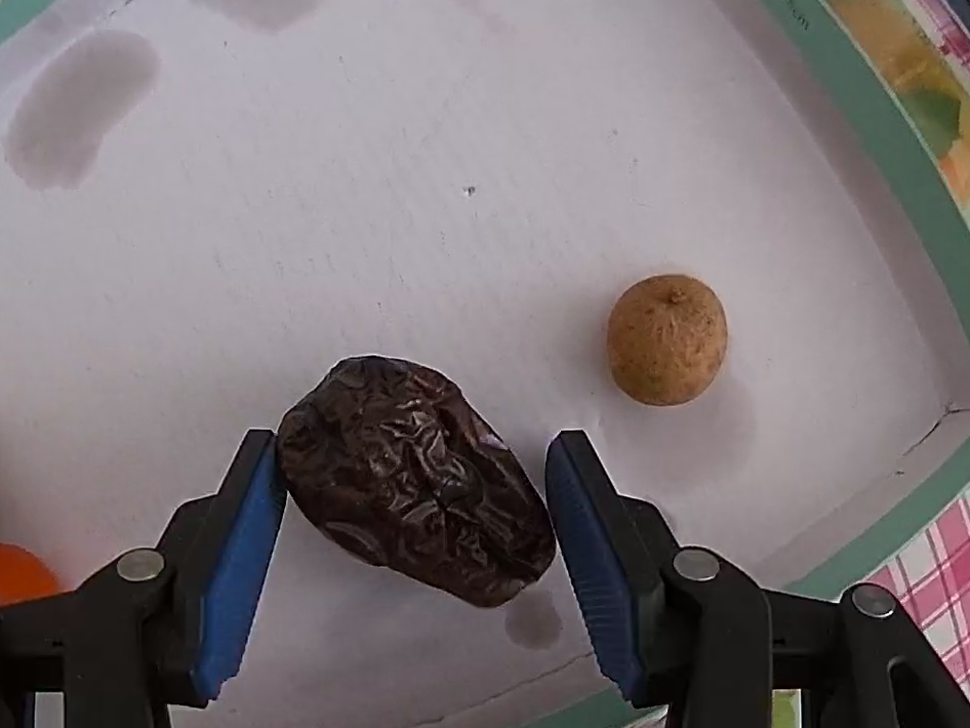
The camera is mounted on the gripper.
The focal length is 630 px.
If you counted objects on each side of the photo's vertical midline, which side's count, right or left, would leave out the small brown round fruit @ 667,326? Return JSON.
Answer:
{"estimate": "left"}
To put the small brown round fruit @ 667,326 dead centre, is aiming the camera a bit more to the left the correct fix? Return JSON.
Answer:
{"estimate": "no"}
In standard image coordinates, where y grows downward, which of the small brown round fruit @ 667,326 or the wrinkled dark brown fruit @ 388,460 has the smaller y value? Return JSON.
Answer:
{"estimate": "the small brown round fruit"}
